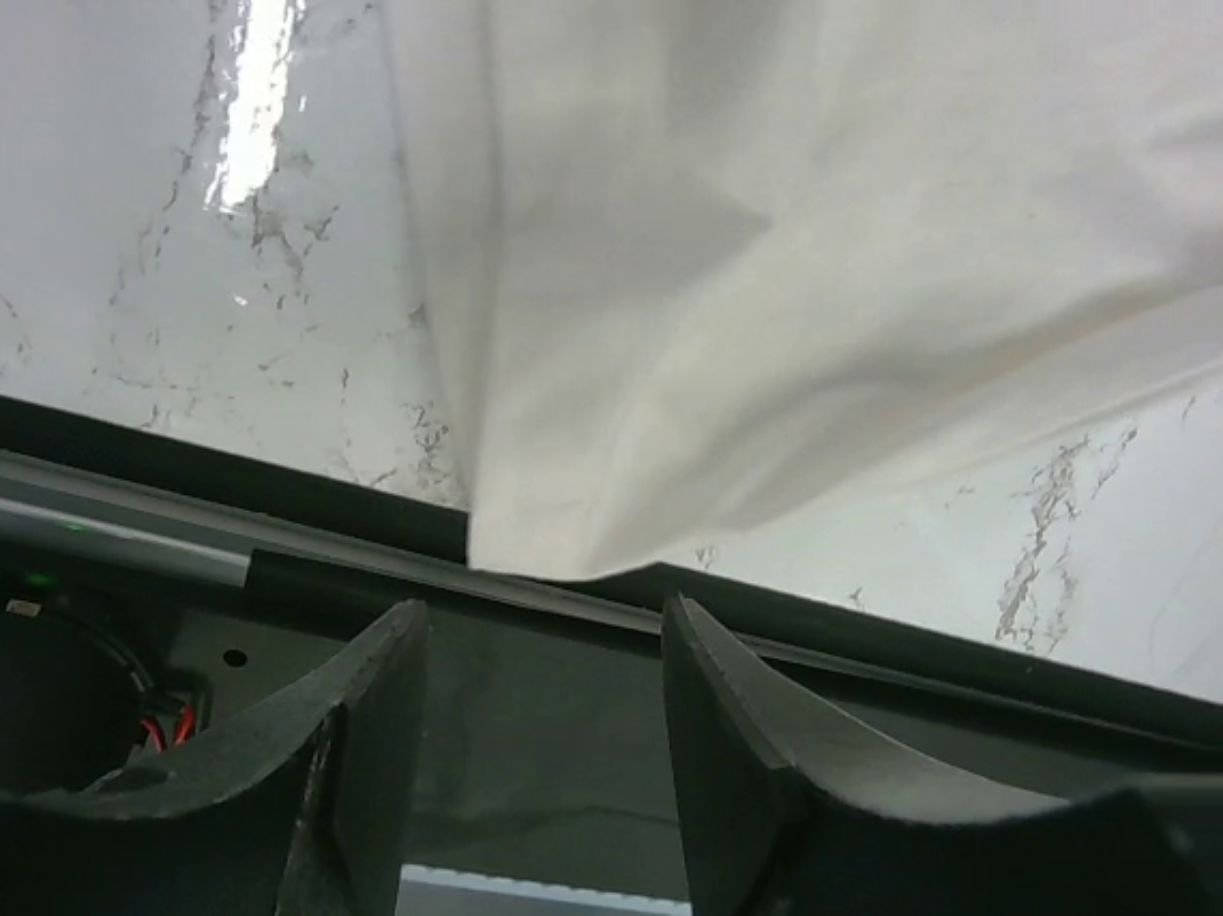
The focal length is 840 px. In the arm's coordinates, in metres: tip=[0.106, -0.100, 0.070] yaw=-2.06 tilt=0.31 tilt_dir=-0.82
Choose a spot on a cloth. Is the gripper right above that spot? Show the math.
Cloth: at (773, 258)
Spot straight below the gripper: (513, 447)
Gap right in the image ≈ 0.057 m
Gap up in the image ≈ 0.045 m
Image right, in the arm's axes = (cos(yaw), sin(yaw)) = (cos(-2.06), sin(-2.06)) = (-0.470, -0.883)
Image up, in the arm's axes = (-sin(yaw), cos(yaw)) = (0.883, -0.470)
Move = gap right * image right + gap up * image up = 0.057 * (-0.470, -0.883) + 0.045 * (0.883, -0.470) = (0.013, -0.071) m
Goal = tip + move = (0.106, -0.100) + (0.013, -0.071) = (0.119, -0.171) m
Distance to move = sqrt(0.013^2 + (-0.071)^2) = 0.072 m
Lined up (within 0.02 m)? 0.072 >= 0.02, so no
